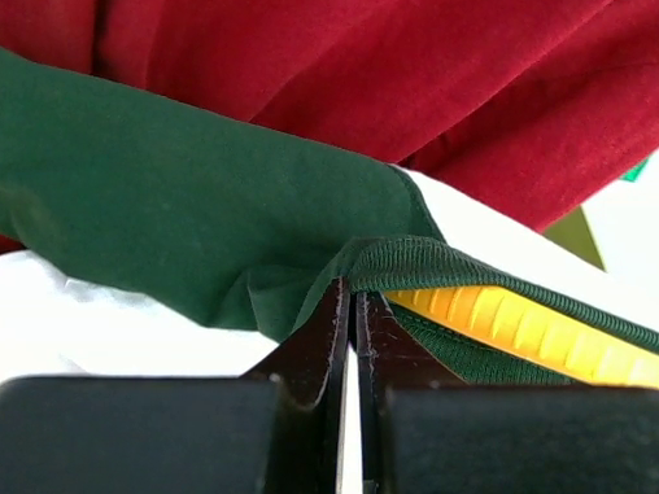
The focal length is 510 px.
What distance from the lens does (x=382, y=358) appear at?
8.8 cm

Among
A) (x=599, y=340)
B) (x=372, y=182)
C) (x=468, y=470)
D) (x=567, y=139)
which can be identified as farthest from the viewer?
(x=567, y=139)

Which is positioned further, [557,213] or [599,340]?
[557,213]

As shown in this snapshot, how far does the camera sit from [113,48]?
21.3 centimetres

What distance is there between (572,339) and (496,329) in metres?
0.021

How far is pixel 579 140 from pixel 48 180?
19.2 centimetres

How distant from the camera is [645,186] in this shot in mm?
652

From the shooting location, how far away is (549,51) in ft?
0.550

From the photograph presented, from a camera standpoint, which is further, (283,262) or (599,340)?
(283,262)

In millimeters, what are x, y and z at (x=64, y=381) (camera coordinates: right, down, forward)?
(-18, 9, 36)

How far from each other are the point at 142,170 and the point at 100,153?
14 millimetres

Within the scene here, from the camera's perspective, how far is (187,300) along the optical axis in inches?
7.43

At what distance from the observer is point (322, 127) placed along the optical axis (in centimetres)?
21.5

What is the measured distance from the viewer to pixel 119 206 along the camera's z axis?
175mm

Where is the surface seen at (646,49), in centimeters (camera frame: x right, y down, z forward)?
(10.9, -6.8, 16.4)

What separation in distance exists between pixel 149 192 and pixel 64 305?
0.272 ft

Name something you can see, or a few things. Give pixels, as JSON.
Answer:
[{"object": "hanger bar", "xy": [579, 348]}]

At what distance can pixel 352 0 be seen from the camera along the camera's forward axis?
7.05 inches
